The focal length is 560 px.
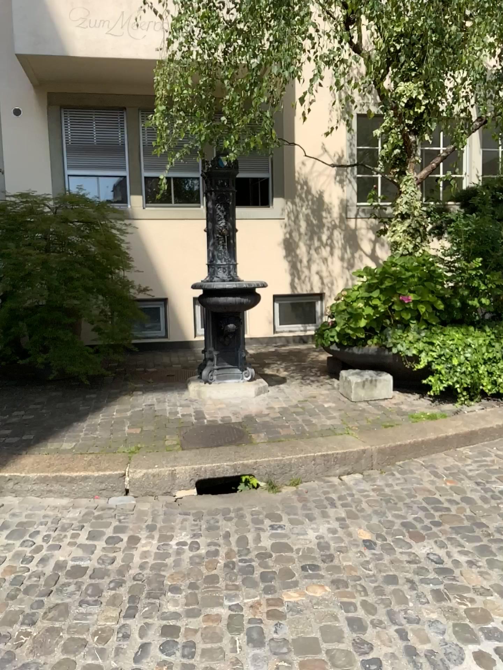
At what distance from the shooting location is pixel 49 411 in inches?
181

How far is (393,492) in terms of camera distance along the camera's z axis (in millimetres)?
3309

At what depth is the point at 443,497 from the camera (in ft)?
10.4

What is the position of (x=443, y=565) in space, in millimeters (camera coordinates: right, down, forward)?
(834, 1020, 2459)

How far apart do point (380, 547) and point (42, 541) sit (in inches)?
64.3

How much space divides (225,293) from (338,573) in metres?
2.65

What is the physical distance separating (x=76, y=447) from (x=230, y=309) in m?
1.63

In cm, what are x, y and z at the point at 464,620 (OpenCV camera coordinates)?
(79, 107, 209)

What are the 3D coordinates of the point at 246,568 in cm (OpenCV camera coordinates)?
(-3, 104, 249)

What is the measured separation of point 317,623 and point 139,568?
85 centimetres

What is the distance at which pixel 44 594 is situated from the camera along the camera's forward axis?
7.52 feet

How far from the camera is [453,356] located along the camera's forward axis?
4605 mm

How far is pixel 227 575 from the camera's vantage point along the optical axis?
2.43 metres

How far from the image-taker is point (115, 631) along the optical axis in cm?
206

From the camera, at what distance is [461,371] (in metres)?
4.58

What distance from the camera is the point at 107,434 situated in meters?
4.16
